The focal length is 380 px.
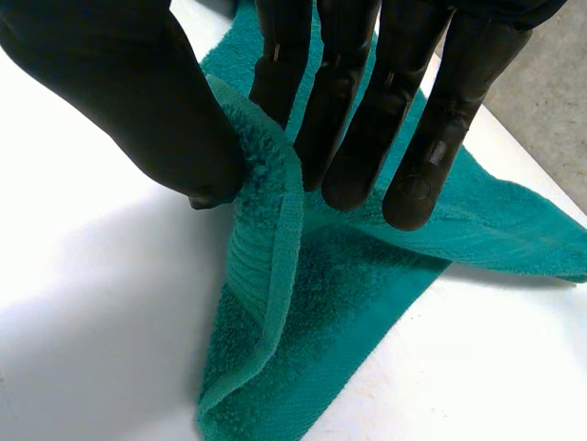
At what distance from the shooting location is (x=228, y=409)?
0.437 feet

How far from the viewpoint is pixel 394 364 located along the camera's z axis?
0.600 feet

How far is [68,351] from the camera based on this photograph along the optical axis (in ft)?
0.388

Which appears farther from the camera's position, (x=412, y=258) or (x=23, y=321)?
(x=412, y=258)

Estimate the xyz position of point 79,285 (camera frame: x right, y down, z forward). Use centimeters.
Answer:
(-7.5, 2.3, 13.0)

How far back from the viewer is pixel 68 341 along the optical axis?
120 millimetres

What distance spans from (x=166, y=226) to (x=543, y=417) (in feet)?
0.781

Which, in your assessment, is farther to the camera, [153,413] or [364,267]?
[364,267]

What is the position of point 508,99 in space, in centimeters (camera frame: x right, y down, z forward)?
(35.6, -20.1, 61.8)

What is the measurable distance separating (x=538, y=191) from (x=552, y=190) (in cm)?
7.5

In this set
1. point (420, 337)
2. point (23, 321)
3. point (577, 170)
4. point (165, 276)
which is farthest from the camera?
point (577, 170)

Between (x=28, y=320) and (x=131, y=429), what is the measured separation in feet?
0.156

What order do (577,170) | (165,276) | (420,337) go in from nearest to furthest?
1. (165,276)
2. (420,337)
3. (577,170)

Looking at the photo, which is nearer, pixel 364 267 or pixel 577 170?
pixel 364 267

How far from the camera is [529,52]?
1.924 ft

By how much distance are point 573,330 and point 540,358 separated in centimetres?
7.7

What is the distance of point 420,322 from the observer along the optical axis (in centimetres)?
21.0

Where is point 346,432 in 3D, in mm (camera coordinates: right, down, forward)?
(21, 85, 150)

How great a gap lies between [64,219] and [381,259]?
16.0 cm

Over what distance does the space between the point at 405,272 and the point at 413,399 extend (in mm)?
71

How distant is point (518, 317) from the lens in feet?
0.882

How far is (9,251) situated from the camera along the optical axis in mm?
126

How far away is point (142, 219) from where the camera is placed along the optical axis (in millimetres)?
154
